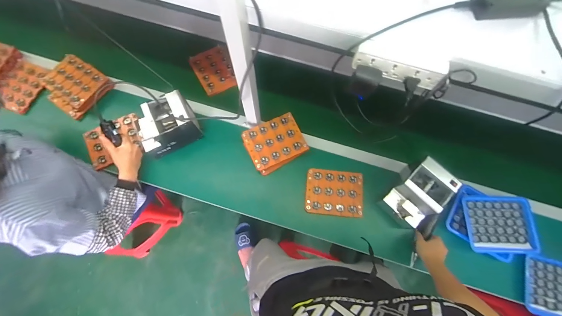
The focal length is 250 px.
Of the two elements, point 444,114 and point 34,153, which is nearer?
point 34,153

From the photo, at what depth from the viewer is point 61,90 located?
93.2 cm

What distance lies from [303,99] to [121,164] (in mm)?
726

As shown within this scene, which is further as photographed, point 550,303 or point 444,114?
point 444,114

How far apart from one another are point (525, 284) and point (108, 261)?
2.017 metres

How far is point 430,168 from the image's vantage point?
75.4 cm

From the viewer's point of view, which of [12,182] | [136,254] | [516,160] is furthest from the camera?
[136,254]

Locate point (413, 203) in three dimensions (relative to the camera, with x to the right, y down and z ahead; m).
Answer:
(0.411, 0.140, 0.785)

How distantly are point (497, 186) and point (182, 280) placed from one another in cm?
170.4

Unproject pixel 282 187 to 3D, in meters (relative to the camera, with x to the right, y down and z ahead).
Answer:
(0.007, 0.121, 1.036)

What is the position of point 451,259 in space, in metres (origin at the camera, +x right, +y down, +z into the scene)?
(0.562, 0.335, 0.838)

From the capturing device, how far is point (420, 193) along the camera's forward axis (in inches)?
28.91

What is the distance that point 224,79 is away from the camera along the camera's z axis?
99.3 cm

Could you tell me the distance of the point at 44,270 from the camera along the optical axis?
5.114 ft

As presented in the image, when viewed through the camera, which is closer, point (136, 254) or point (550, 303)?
point (550, 303)

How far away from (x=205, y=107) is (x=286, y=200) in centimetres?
49.0

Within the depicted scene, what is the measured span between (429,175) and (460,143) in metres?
0.426

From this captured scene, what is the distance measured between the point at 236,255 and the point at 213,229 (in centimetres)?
21.0

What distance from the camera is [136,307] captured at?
4.934 feet

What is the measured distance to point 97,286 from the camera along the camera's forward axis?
1.547 m

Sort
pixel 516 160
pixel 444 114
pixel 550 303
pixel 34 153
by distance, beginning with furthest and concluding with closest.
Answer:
pixel 444 114, pixel 516 160, pixel 550 303, pixel 34 153

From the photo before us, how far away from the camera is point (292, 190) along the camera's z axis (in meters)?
1.036

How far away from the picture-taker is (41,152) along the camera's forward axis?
0.716 meters
